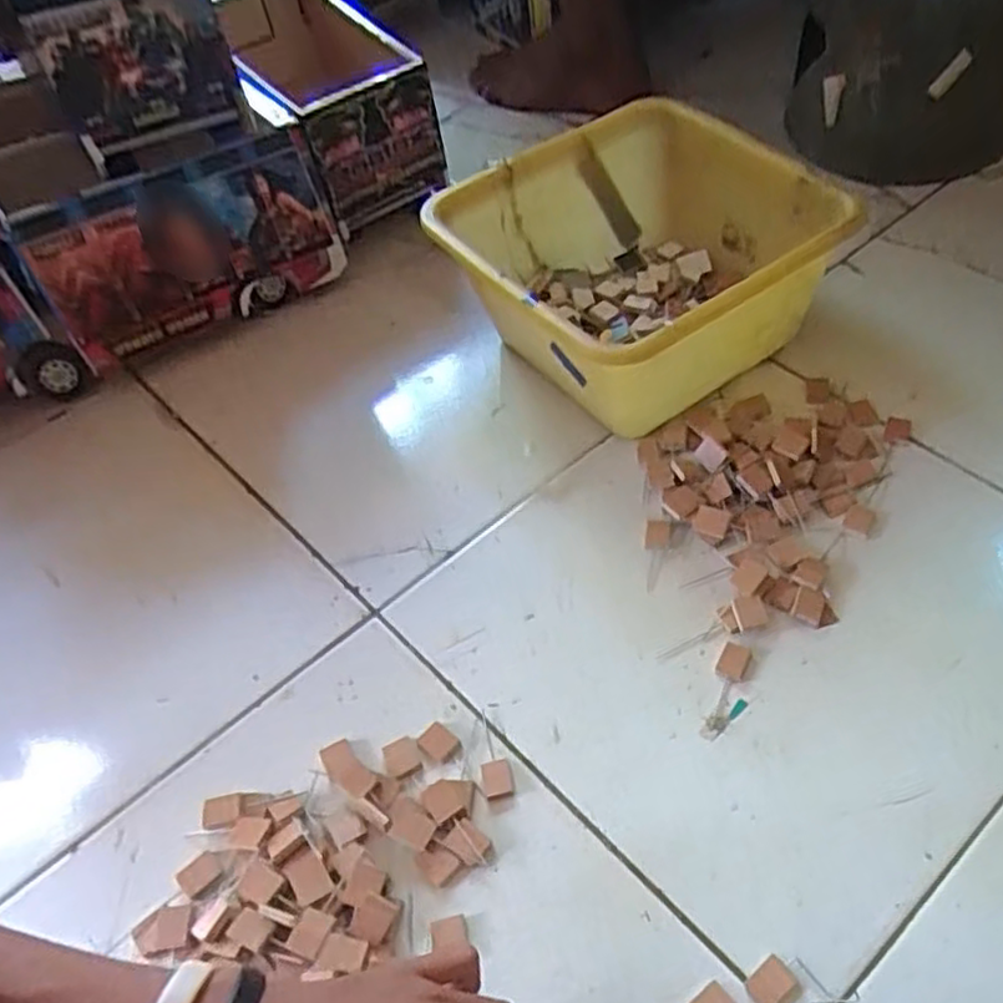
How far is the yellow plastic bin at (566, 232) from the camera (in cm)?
69.6
